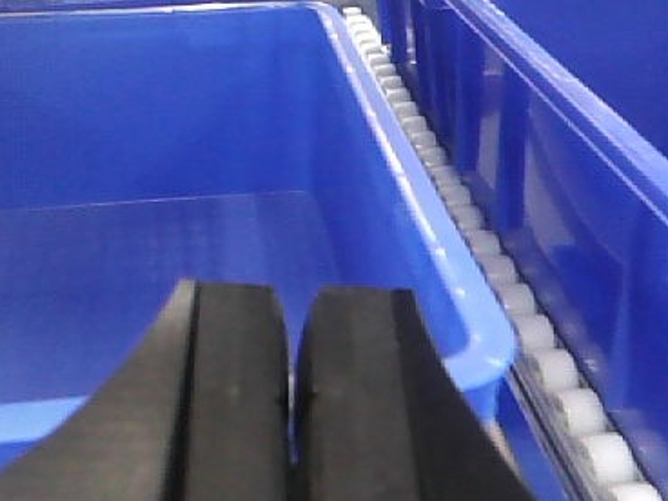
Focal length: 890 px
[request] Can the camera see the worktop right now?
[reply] No.
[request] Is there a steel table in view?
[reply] No.
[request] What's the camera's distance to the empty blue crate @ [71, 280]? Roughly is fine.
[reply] Approx. 60 cm.
